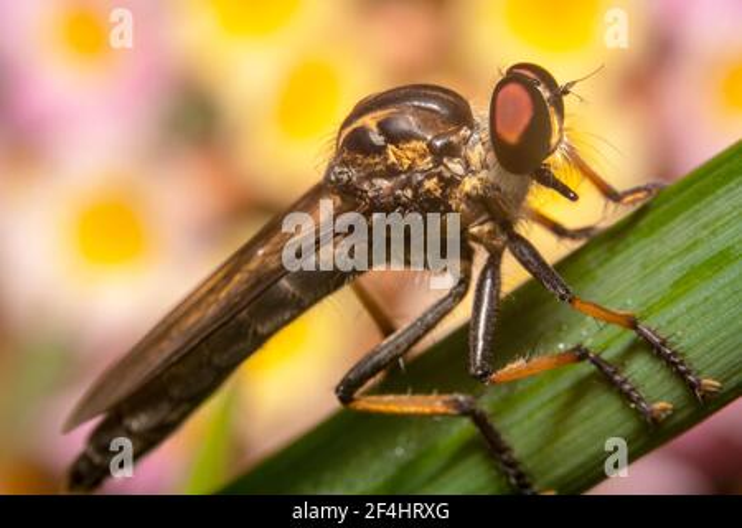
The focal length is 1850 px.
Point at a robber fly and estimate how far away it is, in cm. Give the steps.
Pixel: (366, 182)
Edges: (70, 419), (658, 187)
Size in pixels = √((658 - 70)² + (419 - 187)²) = 632 px
True size ≈ 2.0 cm
Distance = focal length × true size / size in pixels = 1850 × 2.0 / 632 = 5.9 cm
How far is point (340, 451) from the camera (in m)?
0.053
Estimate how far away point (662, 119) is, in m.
0.075
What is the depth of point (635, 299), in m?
0.050
